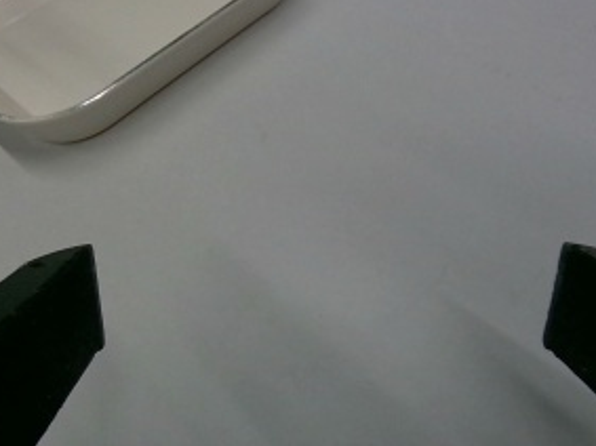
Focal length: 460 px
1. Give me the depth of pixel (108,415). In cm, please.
11.2 centimeters
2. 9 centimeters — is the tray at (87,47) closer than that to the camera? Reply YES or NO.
NO
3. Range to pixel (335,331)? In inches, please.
4.7 inches
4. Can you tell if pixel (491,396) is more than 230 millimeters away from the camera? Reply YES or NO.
NO
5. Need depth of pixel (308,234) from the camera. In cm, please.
13.7 centimeters
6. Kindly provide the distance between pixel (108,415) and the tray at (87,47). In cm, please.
16.3 centimeters
